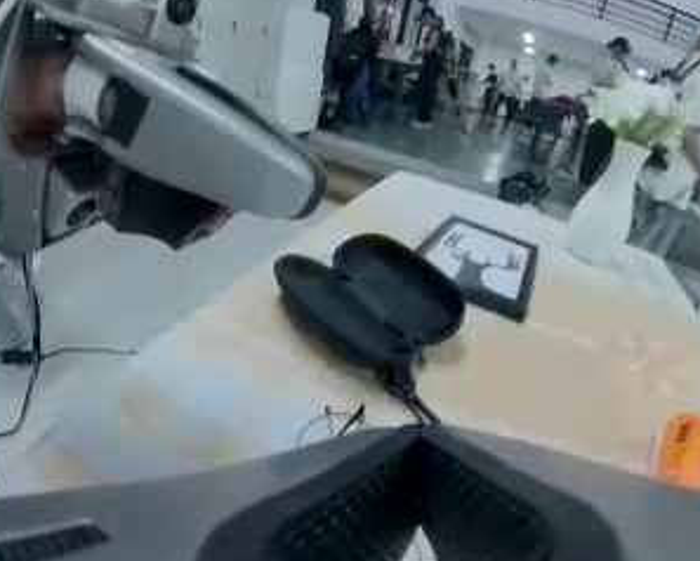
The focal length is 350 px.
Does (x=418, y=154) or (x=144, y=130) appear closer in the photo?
(x=144, y=130)

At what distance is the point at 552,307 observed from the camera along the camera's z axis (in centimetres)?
38.1

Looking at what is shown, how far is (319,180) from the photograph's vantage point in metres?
0.13

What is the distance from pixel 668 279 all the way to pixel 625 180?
9.08 inches

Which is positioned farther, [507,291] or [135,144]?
[507,291]

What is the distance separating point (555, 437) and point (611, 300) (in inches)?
11.11

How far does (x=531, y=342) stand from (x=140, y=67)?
1.200 ft

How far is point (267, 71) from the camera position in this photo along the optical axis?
2367 mm

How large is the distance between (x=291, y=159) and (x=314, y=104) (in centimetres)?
323.7

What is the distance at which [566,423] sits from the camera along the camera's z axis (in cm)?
24.8

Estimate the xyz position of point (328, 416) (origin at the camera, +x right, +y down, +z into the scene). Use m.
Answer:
(-0.017, 0.096, 0.250)

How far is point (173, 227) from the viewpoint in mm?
177

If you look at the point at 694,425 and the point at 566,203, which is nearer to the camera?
the point at 694,425

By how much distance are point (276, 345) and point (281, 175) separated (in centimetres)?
20.1

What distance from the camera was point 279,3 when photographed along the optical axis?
6.950 feet

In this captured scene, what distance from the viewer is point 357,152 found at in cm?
286.3

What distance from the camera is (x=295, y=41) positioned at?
243.7 centimetres

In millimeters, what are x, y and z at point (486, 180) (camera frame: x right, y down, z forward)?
(1155, -863, 2788)

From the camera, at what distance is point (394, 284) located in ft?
1.21

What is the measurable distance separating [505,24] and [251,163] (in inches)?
198.41

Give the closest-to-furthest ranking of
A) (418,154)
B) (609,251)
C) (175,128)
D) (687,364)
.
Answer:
1. (175,128)
2. (687,364)
3. (609,251)
4. (418,154)

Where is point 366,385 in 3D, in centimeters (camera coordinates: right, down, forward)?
(1.1, 8.2, 27.4)

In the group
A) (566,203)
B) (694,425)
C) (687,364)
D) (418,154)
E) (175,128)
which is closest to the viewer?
(175,128)
